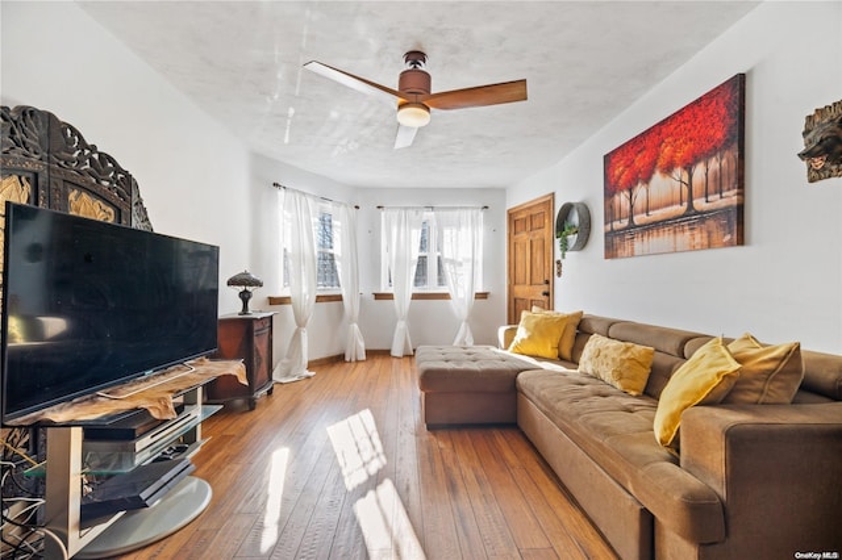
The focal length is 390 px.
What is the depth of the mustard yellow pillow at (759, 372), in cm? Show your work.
Edge pixels: (728, 351), (801, 351)
Real size ≈ 26.9 cm
Apparent size = 801 − 728 = 73 px
Depth = focal length × real size / apparent size = 390 × 26.9 / 73 = 143.7 cm
